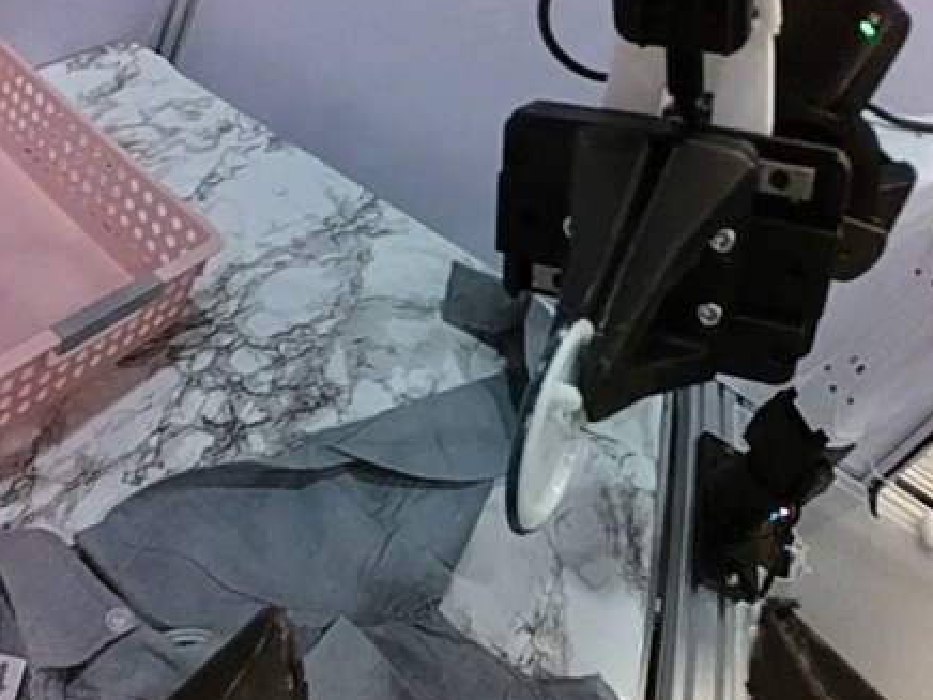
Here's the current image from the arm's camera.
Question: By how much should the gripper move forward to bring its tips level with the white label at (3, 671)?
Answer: about 82 mm

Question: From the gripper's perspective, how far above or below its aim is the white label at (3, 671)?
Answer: down 184 mm

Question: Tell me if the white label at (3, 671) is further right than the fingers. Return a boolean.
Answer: false

